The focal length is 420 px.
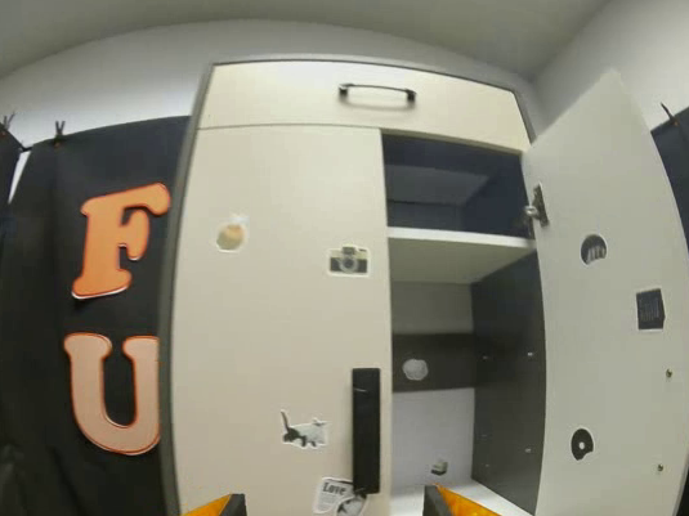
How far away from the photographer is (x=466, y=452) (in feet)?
2.198

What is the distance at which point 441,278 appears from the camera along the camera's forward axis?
2.338 feet

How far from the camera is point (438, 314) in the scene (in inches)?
28.58

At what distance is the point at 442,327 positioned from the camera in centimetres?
72.1

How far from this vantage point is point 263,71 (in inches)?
24.49

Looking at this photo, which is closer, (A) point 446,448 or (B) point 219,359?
(B) point 219,359

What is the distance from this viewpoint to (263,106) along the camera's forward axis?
23.52 inches

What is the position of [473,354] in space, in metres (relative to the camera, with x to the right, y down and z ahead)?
(0.242, 0.198, 0.719)

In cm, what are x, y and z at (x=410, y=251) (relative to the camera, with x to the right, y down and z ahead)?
(9.5, -1.2, 59.0)

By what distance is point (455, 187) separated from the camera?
0.706 metres

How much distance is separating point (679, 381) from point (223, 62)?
82.9 centimetres

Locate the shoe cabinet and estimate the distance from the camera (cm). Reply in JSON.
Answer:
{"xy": [281, 362], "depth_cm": 49.6}

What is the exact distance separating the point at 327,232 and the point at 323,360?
19.4 cm

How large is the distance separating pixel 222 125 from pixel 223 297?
0.301m

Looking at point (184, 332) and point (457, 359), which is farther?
point (457, 359)

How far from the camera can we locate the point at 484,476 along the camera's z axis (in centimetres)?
63.5

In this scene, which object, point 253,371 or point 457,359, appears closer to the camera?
point 253,371

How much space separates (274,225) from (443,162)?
0.974 feet
